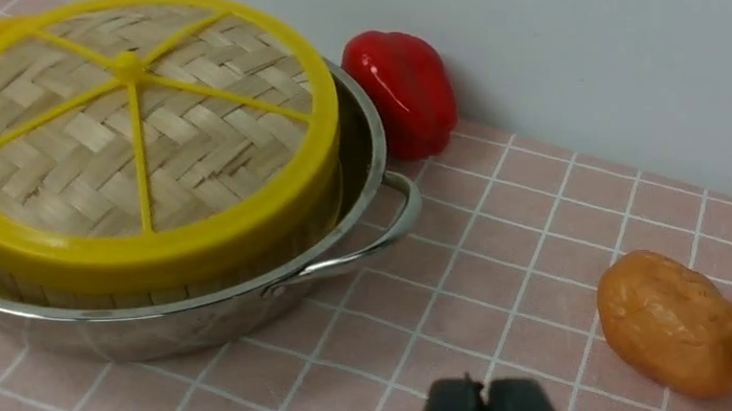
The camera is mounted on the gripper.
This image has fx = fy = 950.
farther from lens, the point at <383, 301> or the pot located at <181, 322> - the point at <383, 301>
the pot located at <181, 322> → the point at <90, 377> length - 0.076 m
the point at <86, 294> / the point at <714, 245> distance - 0.385 m
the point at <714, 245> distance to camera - 0.605 m
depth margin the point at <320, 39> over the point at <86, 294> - 0.248 m
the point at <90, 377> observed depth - 0.523 m
